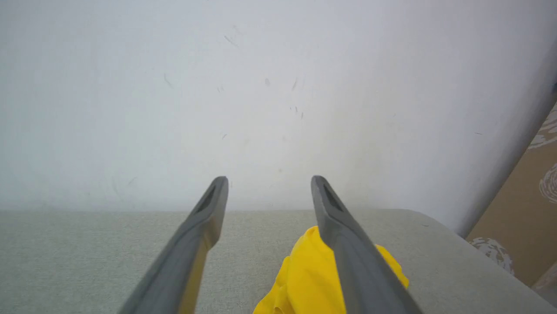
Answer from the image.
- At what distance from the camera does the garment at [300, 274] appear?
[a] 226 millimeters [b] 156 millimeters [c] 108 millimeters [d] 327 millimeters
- a
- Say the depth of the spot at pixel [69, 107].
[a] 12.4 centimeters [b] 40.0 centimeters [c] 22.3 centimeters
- b
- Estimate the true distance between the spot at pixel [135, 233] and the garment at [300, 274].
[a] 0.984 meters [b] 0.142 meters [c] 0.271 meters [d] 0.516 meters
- c
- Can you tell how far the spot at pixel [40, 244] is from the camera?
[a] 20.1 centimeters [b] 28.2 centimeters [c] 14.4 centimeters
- b
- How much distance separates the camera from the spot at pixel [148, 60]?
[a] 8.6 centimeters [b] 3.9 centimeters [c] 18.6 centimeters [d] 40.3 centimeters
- d
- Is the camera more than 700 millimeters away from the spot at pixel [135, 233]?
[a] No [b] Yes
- a
